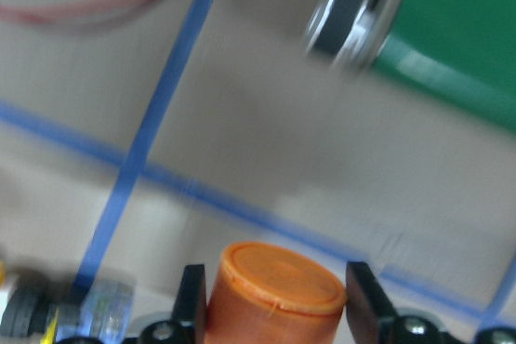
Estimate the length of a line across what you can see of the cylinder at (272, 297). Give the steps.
Actual size ≈ 4.6 cm
Edge pixels: (211, 297), (345, 297)
Size in the image = 345 - 211 = 134 px
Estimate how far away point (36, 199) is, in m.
0.246
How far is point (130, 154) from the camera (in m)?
0.249
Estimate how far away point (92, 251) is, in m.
0.251
